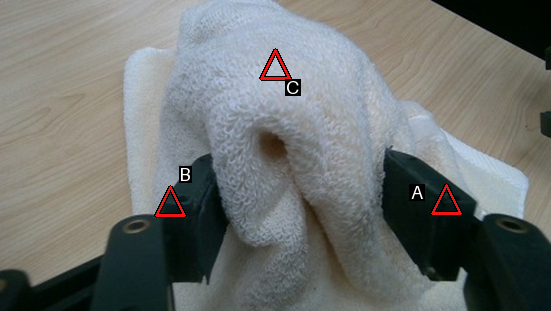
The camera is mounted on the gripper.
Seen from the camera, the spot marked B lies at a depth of 0.07 metres.
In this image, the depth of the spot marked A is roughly 0.07 metres.
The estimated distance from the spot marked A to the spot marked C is 0.06 metres.
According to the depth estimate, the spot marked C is 0.08 metres from the camera.
